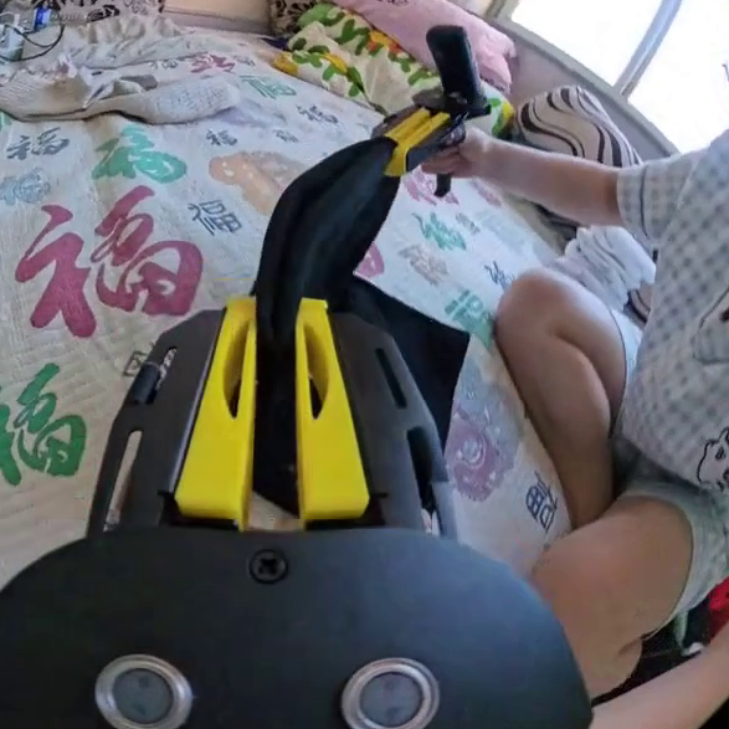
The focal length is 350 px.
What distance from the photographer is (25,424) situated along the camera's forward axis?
202mm

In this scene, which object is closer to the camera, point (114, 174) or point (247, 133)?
point (114, 174)

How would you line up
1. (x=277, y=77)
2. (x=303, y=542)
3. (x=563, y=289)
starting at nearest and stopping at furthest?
(x=303, y=542) → (x=563, y=289) → (x=277, y=77)

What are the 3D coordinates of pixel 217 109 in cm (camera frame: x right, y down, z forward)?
(-27.8, -51.4, 53.1)

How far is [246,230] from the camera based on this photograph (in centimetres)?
42.8

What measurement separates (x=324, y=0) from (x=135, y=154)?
56.56 inches

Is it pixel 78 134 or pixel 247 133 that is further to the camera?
pixel 247 133

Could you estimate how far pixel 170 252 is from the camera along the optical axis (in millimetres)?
348

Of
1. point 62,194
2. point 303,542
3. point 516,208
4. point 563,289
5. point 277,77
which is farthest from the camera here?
point 516,208

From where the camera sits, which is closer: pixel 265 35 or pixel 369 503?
pixel 369 503

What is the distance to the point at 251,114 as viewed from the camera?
61.9cm

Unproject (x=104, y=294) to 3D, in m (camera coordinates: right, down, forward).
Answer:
(-0.269, -0.064, 0.289)

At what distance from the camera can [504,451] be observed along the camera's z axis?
0.442 metres

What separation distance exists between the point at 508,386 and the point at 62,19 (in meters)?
1.519

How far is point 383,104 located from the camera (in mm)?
1011

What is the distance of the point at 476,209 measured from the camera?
0.829m

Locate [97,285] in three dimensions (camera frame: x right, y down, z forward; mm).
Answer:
(-283, -75, 289)

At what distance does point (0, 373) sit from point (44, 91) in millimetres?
618

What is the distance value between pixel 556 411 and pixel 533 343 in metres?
0.101

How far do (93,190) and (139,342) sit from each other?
26.4cm

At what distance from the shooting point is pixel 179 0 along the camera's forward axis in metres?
0.778

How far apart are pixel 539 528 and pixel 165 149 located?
0.802 m

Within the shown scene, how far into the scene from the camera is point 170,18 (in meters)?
0.827
